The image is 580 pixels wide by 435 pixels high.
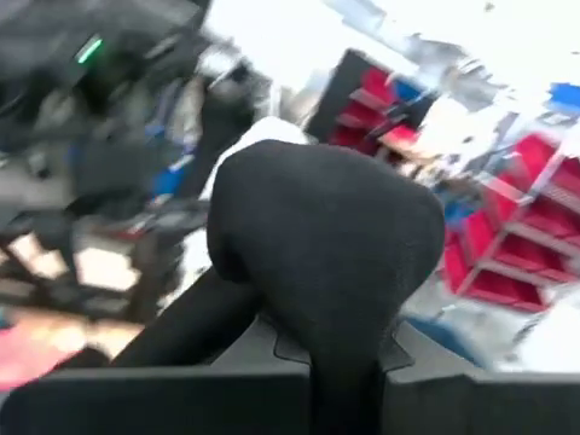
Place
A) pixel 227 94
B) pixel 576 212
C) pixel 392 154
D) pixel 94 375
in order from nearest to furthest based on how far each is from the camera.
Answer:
pixel 94 375
pixel 227 94
pixel 576 212
pixel 392 154

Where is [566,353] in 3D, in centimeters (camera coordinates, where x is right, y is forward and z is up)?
(249.5, 355.5, -123.0)

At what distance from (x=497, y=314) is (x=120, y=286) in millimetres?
3741

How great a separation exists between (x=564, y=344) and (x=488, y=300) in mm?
1280

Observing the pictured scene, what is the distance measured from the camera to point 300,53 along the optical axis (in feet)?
15.490

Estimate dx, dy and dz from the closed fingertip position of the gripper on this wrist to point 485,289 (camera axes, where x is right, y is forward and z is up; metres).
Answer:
(1.501, 2.941, -0.538)

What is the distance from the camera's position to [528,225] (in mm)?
2849

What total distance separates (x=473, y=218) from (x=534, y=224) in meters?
0.418

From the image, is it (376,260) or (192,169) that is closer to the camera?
(376,260)

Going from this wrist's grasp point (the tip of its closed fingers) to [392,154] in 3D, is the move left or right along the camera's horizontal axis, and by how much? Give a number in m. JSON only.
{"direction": "right", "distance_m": 1.091}

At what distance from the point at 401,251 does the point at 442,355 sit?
0.023m

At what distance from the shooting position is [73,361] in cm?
46.7

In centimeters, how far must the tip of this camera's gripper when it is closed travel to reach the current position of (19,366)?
54.9

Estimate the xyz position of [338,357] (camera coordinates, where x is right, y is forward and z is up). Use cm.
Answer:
(0.9, 7.1, -2.5)

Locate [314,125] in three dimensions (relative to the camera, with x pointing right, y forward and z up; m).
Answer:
(0.277, 4.466, 1.046)

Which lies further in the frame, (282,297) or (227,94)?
(227,94)

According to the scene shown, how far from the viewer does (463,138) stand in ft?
11.150

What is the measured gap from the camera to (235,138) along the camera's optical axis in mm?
572

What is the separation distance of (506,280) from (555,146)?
1134 mm

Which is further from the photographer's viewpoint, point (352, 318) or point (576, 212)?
point (576, 212)

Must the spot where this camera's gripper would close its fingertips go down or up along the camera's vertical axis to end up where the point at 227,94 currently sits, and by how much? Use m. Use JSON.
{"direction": "up", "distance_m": 0.186}

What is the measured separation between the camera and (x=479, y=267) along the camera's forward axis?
293.2 cm

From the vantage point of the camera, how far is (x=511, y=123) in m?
3.081

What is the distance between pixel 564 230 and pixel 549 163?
0.608 m

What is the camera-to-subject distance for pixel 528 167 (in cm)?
281.0

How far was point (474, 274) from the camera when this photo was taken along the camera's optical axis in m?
2.953

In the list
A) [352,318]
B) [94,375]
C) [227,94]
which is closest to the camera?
[94,375]
